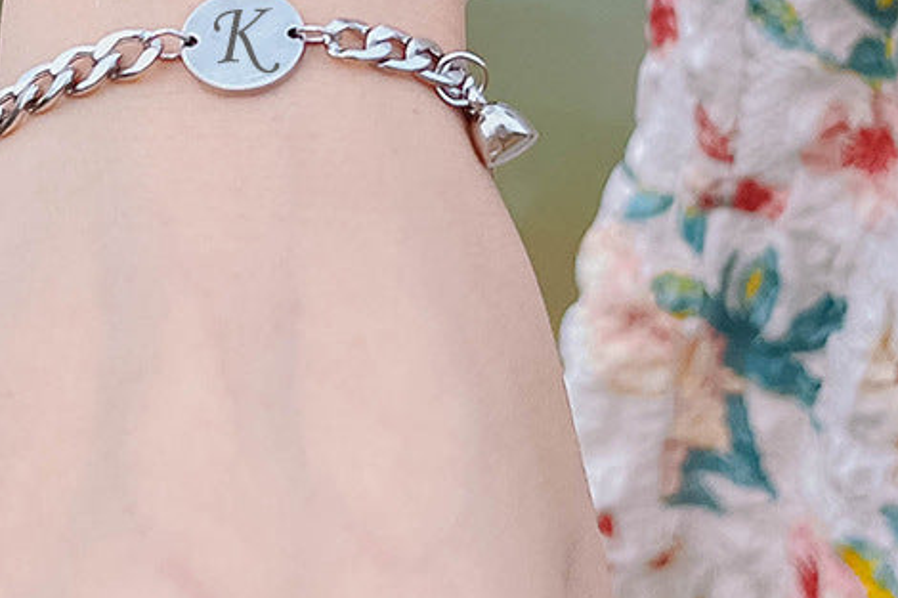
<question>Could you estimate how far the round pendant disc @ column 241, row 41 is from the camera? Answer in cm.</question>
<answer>The depth is 24.7 cm.</answer>
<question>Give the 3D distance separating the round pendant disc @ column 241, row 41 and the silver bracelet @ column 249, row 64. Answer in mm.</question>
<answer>3 mm or so.</answer>
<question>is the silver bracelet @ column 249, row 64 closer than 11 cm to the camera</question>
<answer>no</answer>
